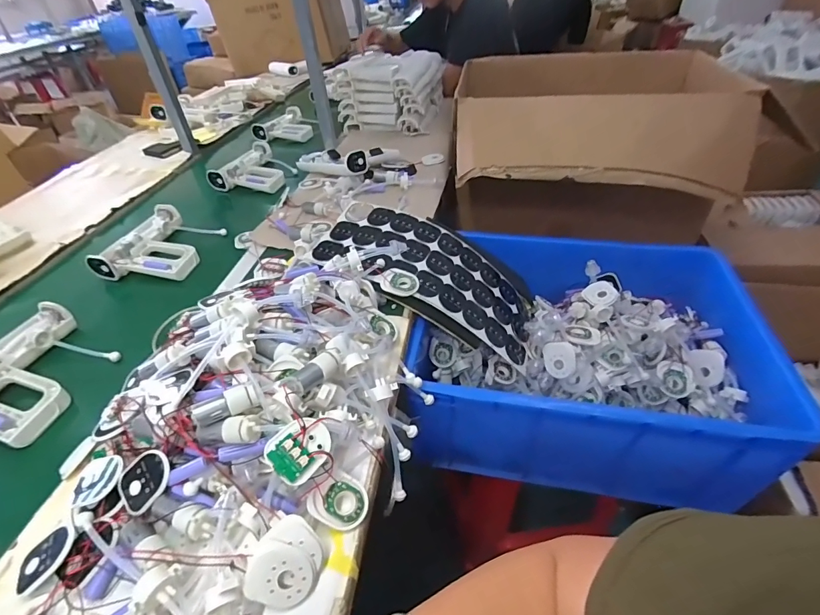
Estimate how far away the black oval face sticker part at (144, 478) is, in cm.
41.1
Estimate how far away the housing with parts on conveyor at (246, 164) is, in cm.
110.7
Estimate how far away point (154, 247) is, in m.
0.804
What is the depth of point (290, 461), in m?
0.376
